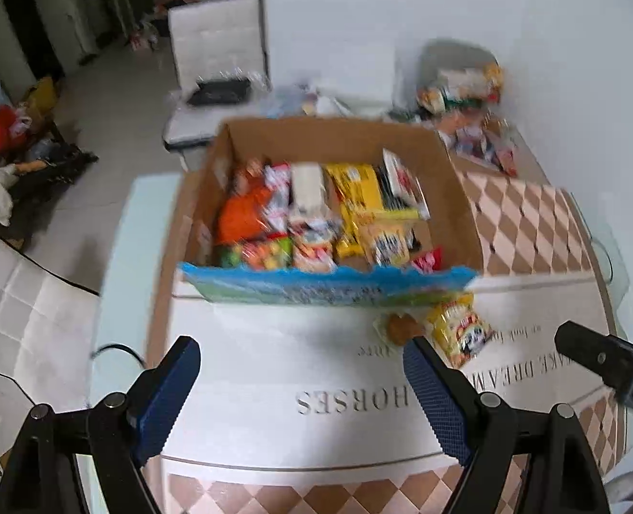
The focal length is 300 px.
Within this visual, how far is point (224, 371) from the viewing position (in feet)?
1.100

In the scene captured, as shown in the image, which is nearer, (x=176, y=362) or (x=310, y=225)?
(x=176, y=362)

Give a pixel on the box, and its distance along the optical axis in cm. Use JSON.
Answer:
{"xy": [457, 200], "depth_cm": 36.0}

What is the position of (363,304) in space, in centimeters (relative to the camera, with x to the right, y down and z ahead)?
(6.0, 6.0, 37.0)

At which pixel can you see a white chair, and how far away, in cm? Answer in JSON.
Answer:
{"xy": [217, 46], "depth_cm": 96.6}

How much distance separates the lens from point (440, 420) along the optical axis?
79 millimetres

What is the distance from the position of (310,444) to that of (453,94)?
109.4cm

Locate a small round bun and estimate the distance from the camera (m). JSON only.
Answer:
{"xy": [402, 327], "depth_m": 0.359}

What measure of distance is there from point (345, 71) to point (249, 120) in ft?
2.446

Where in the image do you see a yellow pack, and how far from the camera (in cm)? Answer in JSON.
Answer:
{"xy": [462, 330], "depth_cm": 34.9}

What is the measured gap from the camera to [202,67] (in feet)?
3.376

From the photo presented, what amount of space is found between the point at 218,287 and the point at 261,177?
0.198 m

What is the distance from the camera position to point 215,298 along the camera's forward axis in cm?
35.3

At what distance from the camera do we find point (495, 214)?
0.477 metres

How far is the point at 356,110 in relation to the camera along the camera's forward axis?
0.956m

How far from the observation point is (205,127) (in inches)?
38.09

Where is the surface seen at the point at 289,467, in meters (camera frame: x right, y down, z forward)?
(-0.028, 0.249, 0.284)

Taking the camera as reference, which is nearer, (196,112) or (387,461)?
(387,461)

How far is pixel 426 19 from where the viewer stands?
30.14 inches

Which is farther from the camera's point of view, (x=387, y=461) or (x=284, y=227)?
(x=284, y=227)

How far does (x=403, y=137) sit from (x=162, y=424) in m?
0.463

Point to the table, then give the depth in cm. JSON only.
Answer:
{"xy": [250, 421], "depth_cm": 30.9}
